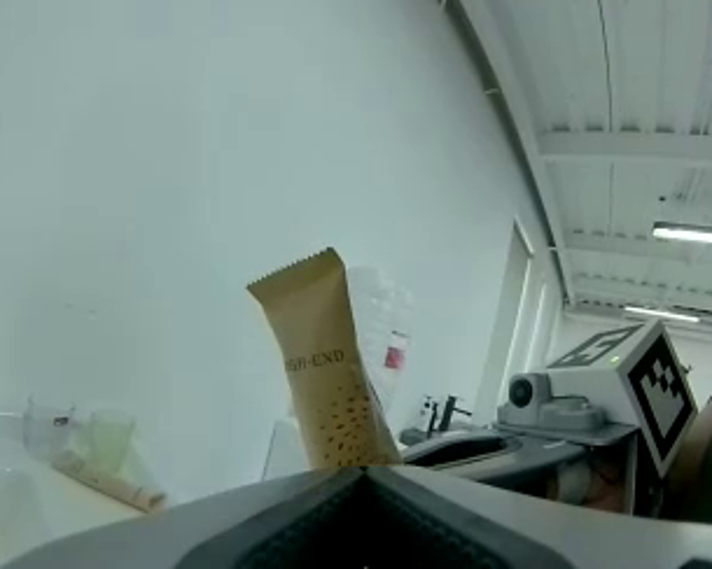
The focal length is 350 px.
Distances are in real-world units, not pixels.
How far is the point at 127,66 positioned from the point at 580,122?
254.9 centimetres

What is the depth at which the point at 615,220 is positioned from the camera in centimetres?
296.2

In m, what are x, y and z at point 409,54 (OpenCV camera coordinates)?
(0.212, -0.919, 1.266)

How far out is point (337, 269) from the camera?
5.22 inches

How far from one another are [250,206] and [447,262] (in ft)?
3.66

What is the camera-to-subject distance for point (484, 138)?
1.94 metres

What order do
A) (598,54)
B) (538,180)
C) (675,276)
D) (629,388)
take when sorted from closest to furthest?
(629,388), (598,54), (538,180), (675,276)

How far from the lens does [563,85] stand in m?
1.82

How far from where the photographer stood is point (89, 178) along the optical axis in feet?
1.79

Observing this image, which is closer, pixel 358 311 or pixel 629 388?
pixel 629 388

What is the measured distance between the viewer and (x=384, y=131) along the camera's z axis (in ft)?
3.92

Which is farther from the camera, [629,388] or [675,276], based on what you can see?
[675,276]

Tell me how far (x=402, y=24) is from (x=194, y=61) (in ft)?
3.06

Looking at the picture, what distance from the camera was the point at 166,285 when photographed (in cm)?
68.7

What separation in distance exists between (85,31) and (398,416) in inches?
63.54

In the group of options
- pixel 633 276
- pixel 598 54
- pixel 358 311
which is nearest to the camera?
pixel 358 311

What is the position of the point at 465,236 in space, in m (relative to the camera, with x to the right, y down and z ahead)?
(0.586, -0.259, 1.835)

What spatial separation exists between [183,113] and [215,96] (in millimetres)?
93

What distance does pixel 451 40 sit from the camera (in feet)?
5.02

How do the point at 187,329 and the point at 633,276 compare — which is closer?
the point at 187,329

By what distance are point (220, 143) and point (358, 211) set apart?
19.99 inches

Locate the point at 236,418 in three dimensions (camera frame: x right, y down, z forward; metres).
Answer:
(-0.309, 0.347, 0.851)

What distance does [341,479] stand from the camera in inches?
3.84
